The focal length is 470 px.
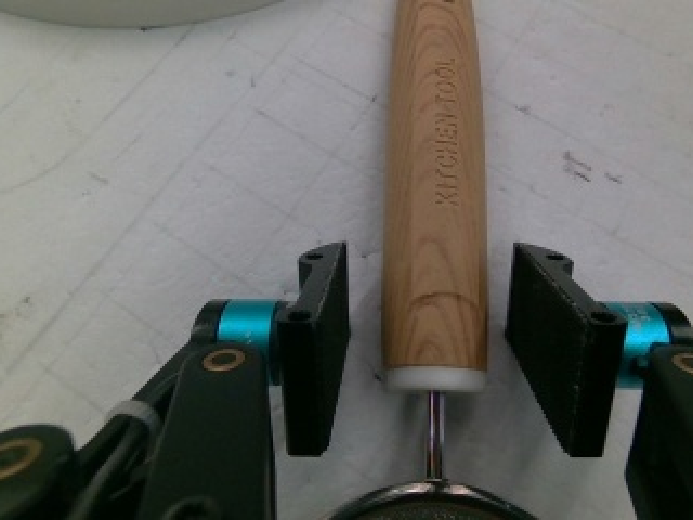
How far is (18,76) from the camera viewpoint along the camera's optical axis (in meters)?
0.134

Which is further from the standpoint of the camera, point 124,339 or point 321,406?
point 124,339

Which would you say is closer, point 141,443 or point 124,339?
point 141,443

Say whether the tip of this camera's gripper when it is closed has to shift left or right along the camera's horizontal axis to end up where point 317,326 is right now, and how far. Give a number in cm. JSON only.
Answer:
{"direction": "left", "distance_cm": 2.3}

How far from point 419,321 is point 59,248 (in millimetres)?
89

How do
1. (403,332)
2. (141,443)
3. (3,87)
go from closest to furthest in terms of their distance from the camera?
(141,443)
(403,332)
(3,87)

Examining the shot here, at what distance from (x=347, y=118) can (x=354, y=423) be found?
0.077 m

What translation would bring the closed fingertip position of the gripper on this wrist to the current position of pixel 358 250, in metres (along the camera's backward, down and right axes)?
(-0.002, -0.010, -0.016)

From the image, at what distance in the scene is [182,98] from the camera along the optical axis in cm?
12.9

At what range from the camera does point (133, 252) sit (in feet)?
0.386

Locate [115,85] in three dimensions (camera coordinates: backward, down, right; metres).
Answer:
(-0.132, -0.047, -0.062)

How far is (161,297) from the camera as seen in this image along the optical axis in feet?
0.374

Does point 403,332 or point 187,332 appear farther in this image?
point 187,332

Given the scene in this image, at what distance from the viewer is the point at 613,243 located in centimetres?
11.1

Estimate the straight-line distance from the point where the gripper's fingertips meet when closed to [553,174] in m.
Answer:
0.046

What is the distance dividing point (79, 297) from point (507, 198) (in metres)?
0.106

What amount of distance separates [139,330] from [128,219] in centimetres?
2.8

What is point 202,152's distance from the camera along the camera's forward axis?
0.124 meters

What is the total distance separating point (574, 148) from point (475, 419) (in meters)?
0.074

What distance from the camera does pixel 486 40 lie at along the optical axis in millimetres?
130

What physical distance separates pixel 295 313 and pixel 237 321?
11 millimetres

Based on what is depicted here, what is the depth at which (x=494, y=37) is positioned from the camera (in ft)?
0.428

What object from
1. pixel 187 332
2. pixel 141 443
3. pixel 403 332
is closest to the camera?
pixel 141 443

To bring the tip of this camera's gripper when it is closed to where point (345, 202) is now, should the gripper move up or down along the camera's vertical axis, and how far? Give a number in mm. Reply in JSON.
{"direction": "up", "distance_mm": 22}

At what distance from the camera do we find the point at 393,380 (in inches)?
3.30

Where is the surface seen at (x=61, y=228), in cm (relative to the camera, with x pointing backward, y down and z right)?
(-12.1, -0.8, -6.9)

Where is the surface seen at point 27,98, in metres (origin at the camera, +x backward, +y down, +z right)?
(-0.132, -0.043, -0.085)
